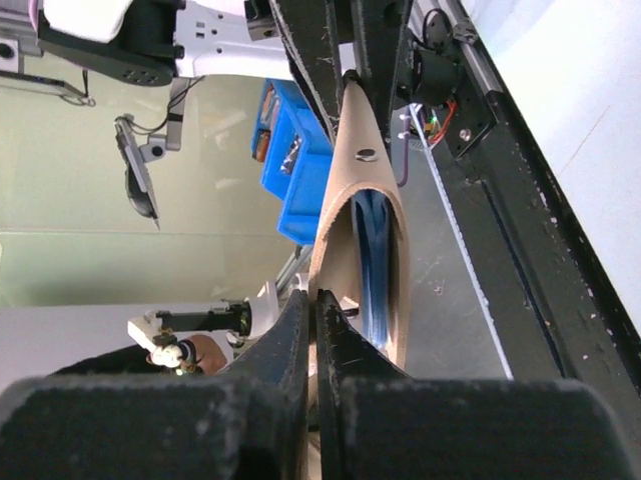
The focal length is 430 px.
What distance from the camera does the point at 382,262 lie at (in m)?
0.127

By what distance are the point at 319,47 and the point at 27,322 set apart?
7.603ft

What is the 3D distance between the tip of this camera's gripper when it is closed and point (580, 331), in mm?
348

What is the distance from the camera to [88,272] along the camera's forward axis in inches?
73.94

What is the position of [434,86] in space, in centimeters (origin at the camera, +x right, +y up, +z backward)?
(13.9, 18.8, -52.7)

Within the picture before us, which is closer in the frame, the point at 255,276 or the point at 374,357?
the point at 374,357

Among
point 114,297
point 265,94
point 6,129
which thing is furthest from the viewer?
point 114,297

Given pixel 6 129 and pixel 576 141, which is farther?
pixel 6 129

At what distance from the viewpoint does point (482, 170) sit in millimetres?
507

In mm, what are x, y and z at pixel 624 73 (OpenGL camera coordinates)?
(258, 141, -364)

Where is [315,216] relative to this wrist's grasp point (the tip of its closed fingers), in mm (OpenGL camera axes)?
(-7, 64, -696)

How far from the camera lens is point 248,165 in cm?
158.3

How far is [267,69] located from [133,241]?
4.889ft

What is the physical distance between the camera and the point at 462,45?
21.06 inches

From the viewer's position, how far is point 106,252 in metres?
1.790

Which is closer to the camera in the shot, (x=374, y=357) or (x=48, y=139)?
(x=374, y=357)

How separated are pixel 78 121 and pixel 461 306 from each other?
124.1 centimetres

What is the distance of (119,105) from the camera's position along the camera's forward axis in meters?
1.068

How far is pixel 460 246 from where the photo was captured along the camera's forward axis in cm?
53.7

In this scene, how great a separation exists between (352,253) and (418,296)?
50.7cm

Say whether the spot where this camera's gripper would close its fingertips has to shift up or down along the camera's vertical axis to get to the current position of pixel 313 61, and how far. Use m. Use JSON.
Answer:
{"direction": "up", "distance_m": 0.085}

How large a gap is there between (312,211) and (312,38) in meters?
0.679

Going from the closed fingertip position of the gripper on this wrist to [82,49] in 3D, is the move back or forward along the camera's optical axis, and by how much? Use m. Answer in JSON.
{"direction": "forward", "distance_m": 0.225}

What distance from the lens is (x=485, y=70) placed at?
51.0 centimetres

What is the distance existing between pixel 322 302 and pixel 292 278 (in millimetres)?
949

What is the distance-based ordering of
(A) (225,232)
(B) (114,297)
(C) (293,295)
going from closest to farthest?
(C) (293,295) → (A) (225,232) → (B) (114,297)

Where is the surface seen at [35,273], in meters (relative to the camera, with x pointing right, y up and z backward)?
(-1.210, -0.143, -1.803)
